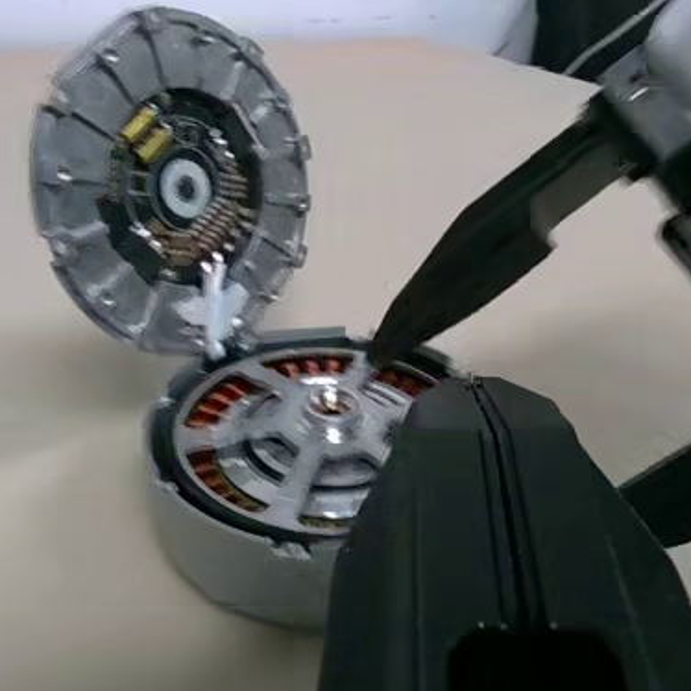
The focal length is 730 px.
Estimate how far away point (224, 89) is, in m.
0.21
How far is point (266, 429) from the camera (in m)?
0.19
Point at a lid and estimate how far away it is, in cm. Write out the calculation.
Position in the image: (167, 146)
Endpoints: (163, 352), (175, 10)
Size in the image = √((175 - 163)² + (352 - 10)²) = 342 px
Real size ≈ 9.1 cm
Depth = focal length · real size / size in the image = 730 · 9.1 / 342 = 19.4 cm
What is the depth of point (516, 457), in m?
0.07
